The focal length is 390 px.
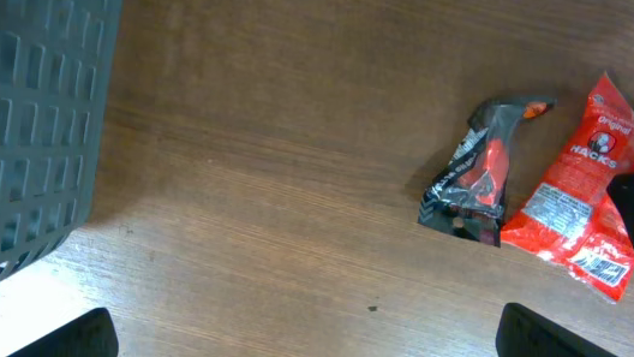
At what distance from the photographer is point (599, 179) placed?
12.43 inches

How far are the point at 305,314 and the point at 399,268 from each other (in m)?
0.10

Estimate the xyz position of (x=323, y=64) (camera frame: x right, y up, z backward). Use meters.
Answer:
(0.006, 0.103, -0.355)

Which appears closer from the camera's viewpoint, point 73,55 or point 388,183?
point 73,55

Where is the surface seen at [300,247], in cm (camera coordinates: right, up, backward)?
(-1.5, -6.4, -36.5)

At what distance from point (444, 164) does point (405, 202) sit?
0.164ft

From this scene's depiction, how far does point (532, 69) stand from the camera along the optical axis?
351 millimetres

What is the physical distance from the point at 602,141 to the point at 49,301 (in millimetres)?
521

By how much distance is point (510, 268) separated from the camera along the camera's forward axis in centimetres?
36.1

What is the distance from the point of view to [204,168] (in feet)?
1.19

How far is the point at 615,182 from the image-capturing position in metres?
0.29

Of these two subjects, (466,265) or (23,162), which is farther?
(466,265)

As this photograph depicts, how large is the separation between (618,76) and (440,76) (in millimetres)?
157

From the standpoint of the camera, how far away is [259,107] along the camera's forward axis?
359 mm

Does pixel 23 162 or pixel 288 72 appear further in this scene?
pixel 288 72

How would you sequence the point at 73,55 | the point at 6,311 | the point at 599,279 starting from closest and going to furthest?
the point at 73,55 < the point at 599,279 < the point at 6,311

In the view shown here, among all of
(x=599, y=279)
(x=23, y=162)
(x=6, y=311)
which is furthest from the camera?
(x=6, y=311)

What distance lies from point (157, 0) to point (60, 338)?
1.165ft

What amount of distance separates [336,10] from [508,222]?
9.61 inches

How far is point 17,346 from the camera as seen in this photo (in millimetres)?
379

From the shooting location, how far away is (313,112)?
0.36 metres

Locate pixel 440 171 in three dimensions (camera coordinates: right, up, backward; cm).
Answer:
(11.2, 0.6, -35.8)

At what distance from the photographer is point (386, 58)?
0.35 meters
